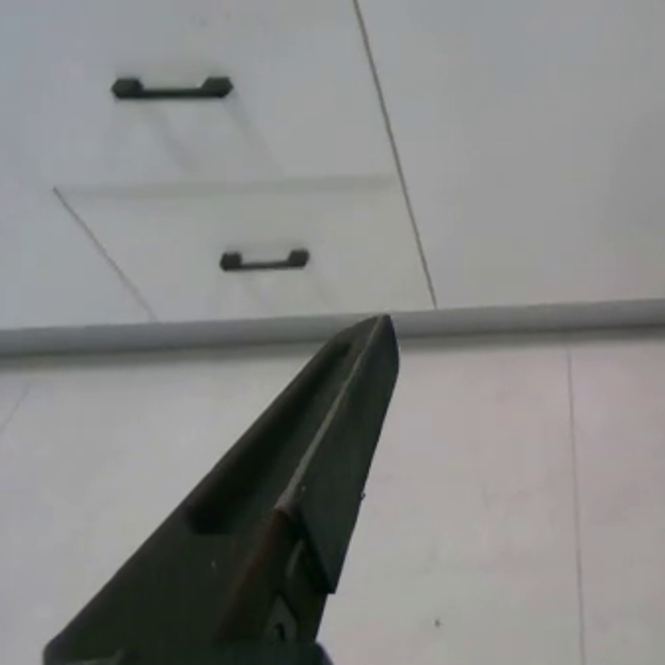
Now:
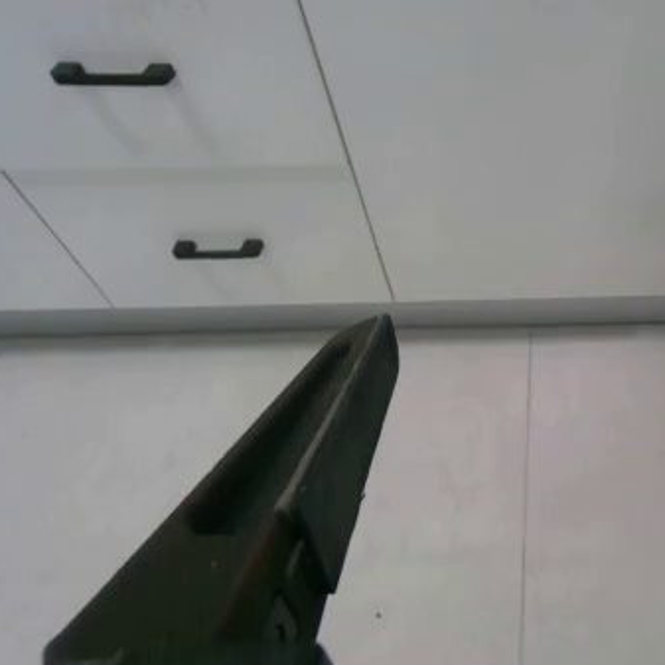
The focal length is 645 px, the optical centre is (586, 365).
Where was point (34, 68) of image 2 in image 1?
[96, 84]
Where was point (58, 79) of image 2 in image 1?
[117, 95]
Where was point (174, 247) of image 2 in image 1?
[221, 259]
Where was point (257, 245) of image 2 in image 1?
[303, 256]
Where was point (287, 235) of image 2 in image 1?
[332, 246]
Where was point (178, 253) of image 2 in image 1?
[225, 265]
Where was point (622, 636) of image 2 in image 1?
out of view
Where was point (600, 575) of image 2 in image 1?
[654, 577]
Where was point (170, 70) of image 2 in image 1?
[228, 83]
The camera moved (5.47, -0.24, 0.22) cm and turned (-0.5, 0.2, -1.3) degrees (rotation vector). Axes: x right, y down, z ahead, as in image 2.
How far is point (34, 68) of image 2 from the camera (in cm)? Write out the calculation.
Match in image 1: (96, 84)
Lens distortion: too large to triangulate
Estimated depth ≈ 59.7 cm
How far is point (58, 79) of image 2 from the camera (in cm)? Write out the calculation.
Match in image 1: (117, 95)
Lens distortion: too large to triangulate
Estimated depth ≈ 58.7 cm
